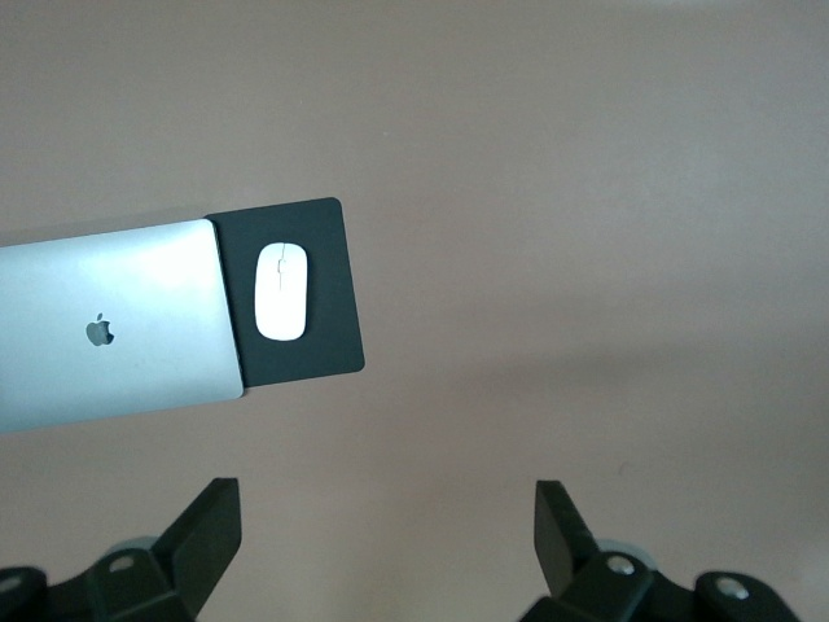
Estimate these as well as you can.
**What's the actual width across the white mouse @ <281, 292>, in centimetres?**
Around 5.7 cm across.

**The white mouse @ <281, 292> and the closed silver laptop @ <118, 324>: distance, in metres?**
About 0.194 m apart.

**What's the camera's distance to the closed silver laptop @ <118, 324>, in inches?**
22.6 in or so.

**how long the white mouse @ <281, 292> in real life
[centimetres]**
Looks like 11.2 cm.

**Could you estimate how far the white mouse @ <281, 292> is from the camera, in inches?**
I'd say 22.5 in.

